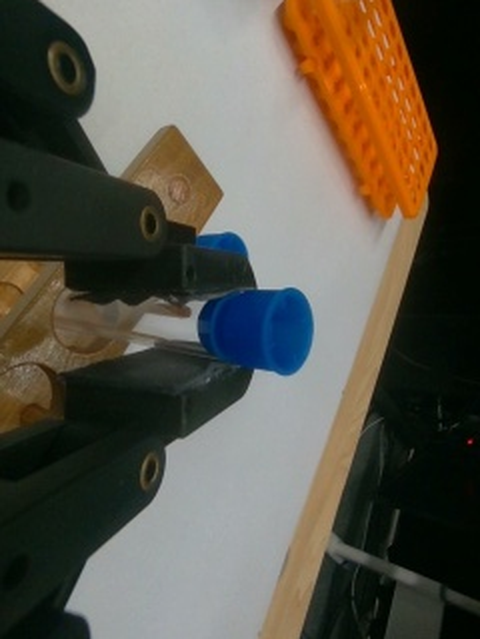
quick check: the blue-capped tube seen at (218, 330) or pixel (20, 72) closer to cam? Pixel (20, 72).
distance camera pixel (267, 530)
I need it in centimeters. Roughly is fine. 34 centimetres.
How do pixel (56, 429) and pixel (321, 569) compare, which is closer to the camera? Pixel (56, 429).
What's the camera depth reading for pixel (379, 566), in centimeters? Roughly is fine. 150 centimetres.
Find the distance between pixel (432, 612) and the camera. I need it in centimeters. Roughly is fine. 140 centimetres.
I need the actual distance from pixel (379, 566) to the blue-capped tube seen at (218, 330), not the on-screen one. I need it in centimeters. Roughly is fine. 169 centimetres.
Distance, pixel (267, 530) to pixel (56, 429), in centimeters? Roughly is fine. 30 centimetres.
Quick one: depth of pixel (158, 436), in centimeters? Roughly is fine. 7 centimetres.
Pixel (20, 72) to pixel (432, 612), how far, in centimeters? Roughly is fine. 174 centimetres.
